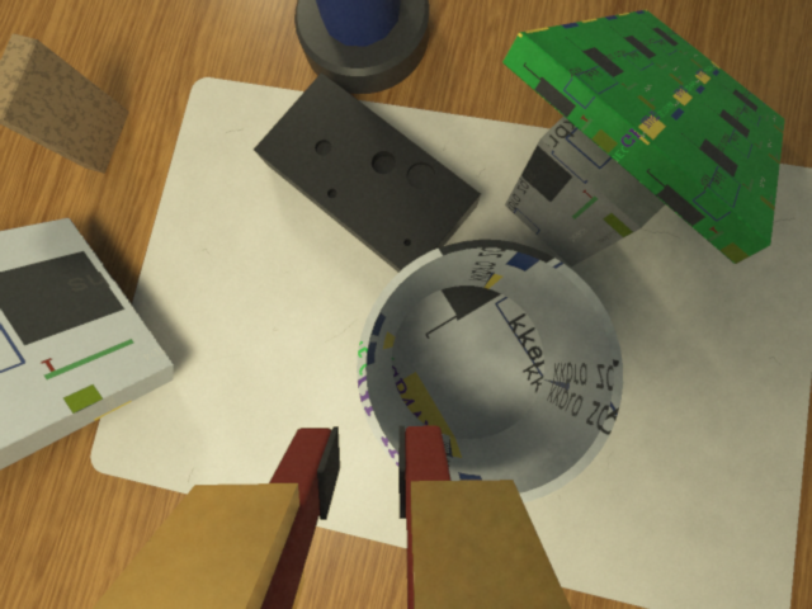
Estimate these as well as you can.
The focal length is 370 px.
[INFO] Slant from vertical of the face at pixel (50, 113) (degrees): 0
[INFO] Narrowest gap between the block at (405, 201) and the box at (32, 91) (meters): 0.11
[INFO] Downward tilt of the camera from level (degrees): 83
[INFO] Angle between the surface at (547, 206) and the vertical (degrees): 0
